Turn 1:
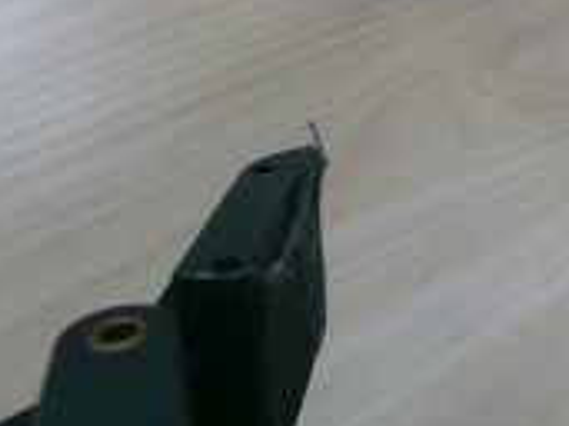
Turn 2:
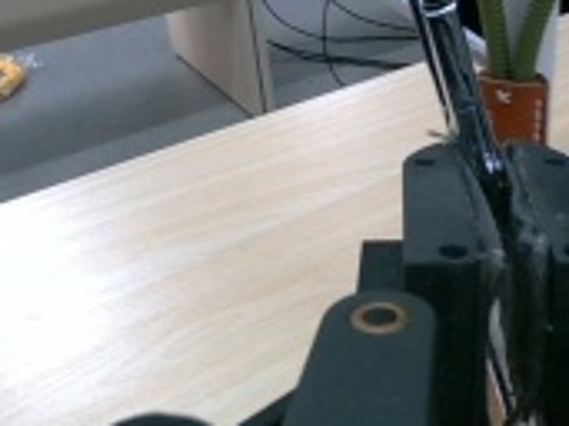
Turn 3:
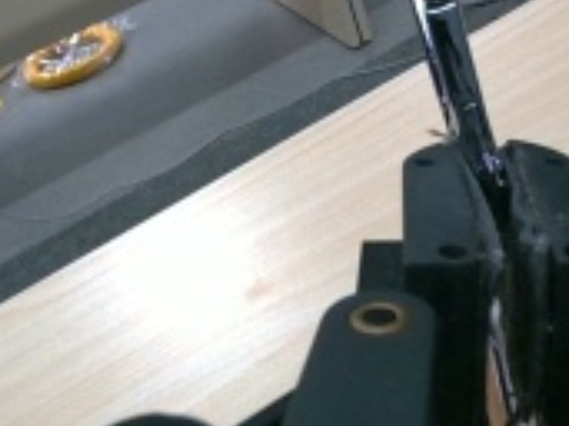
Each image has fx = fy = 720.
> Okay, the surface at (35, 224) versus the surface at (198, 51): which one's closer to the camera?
the surface at (35, 224)
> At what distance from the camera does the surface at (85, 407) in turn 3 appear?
around 29.6 centimetres
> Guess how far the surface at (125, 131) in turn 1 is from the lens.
around 21.2 centimetres
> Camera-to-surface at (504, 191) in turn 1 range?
around 19.3 centimetres
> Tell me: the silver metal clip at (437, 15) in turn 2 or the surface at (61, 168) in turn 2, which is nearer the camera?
the silver metal clip at (437, 15) in turn 2
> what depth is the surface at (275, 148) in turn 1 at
around 20.6 centimetres
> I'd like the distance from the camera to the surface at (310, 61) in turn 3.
around 175.5 centimetres
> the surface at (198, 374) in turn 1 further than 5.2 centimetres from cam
yes
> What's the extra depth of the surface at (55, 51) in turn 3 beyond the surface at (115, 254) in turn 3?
around 183.5 centimetres
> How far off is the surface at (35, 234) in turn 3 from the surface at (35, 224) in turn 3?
around 3.5 centimetres
